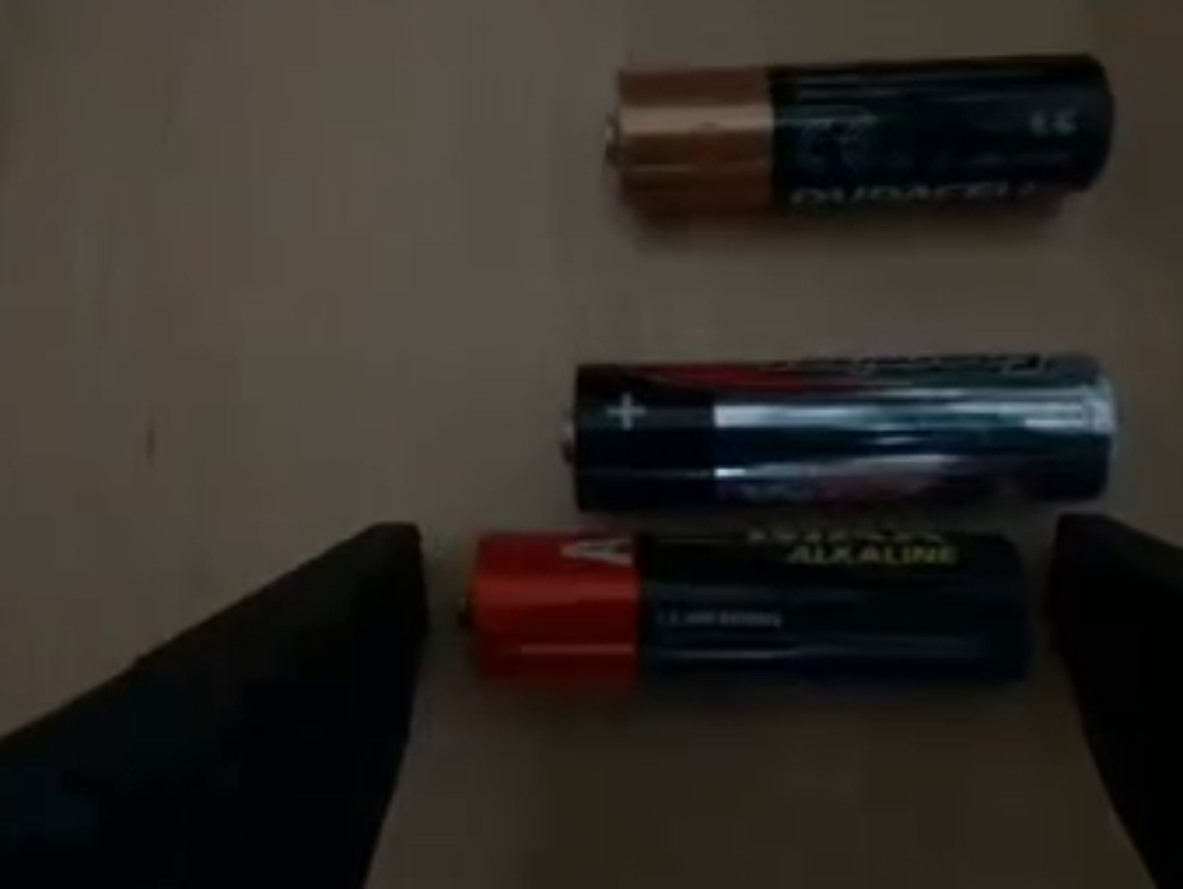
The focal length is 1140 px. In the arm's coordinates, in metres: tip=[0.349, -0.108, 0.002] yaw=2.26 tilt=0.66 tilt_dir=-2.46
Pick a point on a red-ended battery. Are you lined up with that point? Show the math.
Red-ended battery: pixel (747, 603)
Going straight down, the gripper lands at: (746, 568)
Error right in the picture ≈ -0.001 m
Error up in the picture ≈ -0.004 m
Picture right, in the arm's axes = (cos(yaw), sin(yaw)) = (cos(2.26), sin(2.26)) = (-0.636, 0.772)
Picture up, in the arm's axes = (-sin(yaw), cos(yaw)) = (-0.772, -0.636)
Move = error right × picture right + error up × picture up = -0.001 × (-0.636, 0.772) + (-0.004) × (-0.772, -0.636) = (0.004, 0.002) m
New position = tip + move = (0.349, -0.108) + (0.004, 0.002) = (0.353, -0.106) m
Distance to move = √(0.004² + 0.002²) = 0.004 m
Lined up (within 0.02 m)? 0.004 < 0.02, so yes
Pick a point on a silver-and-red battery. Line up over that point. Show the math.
Silver-and-red battery: pixel (845, 432)
Going straight down, the gripper lands at: (746, 568)
Error right in the picture ≈ 0.007 m
Error up in the picture ≈ 0.011 m
Picture right, in the arm's axes = (cos(yaw), sin(yaw)) = (cos(2.26), sin(2.26)) = (-0.636, 0.772)
Picture up, in the arm's axes = (-sin(yaw), cos(yaw)) = (-0.772, -0.636)
Move = error right × picture right + error up × picture up = 0.007 × (-0.636, 0.772) + 0.011 × (-0.772, -0.636) = (-0.013, -0.002) m
New position = tip + move = (0.349, -0.108) + (-0.013, -0.002) = (0.336, -0.110) m
Distance to move = √((-0.013)² + (-0.002)²) = 0.013 m
Lined up before the move (within 0.02 m)? 0.013 < 0.02, so yes
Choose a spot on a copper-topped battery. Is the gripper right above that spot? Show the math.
Copper-topped battery: pixel (862, 138)
Going straight down, the gripper lands at: (746, 568)
Error right in the picture ≈ 0.010 m
Error up in the picture ≈ 0.039 m
Picture right, in the arm's axes = (cos(yaw), sin(yaw)) = (cos(2.26), sin(2.26)) = (-0.636, 0.772)
Picture up, in the arm's axes = (-sin(yaw), cos(yaw)) = (-0.772, -0.636)
Move = error right × picture right + error up × picture up = 0.010 × (-0.636, 0.772) + 0.039 × (-0.772, -0.636) = (-0.036, -0.017) m
New position = tip + move = (0.349, -0.108) + (-0.036, -0.017) = (0.313, -0.125) m
Distance to move = √((-0.036)² + (-0.017)²) = 0.040 m
Lined up (within 0.02 m)? 0.040 ≥ 0.02, so no
